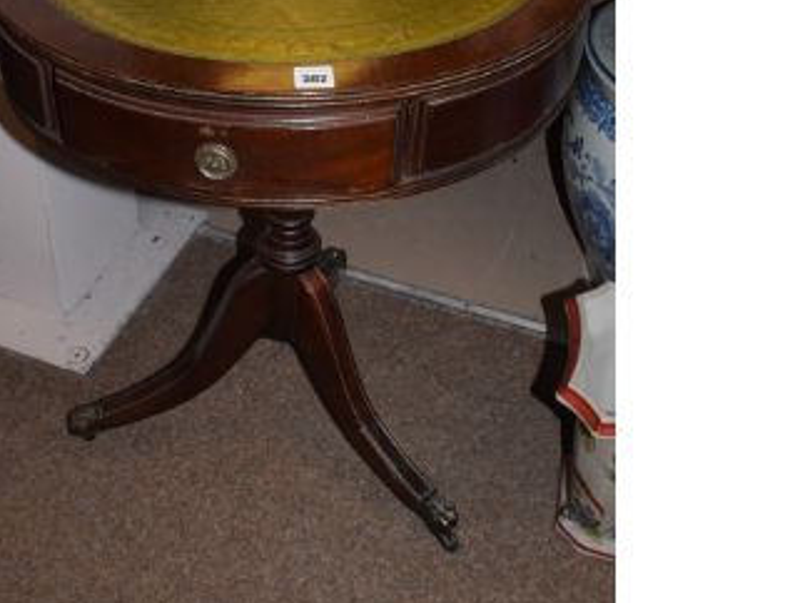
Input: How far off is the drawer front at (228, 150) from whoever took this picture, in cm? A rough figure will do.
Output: Its depth is about 138 cm.
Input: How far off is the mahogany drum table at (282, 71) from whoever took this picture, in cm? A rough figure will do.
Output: Its depth is about 136 cm.
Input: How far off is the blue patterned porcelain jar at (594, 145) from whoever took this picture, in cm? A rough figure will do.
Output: Its depth is about 191 cm.
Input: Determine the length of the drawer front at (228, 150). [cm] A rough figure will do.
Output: It measures roughly 30 cm.
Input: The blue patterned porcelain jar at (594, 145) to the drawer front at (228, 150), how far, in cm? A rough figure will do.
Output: It's about 67 cm.
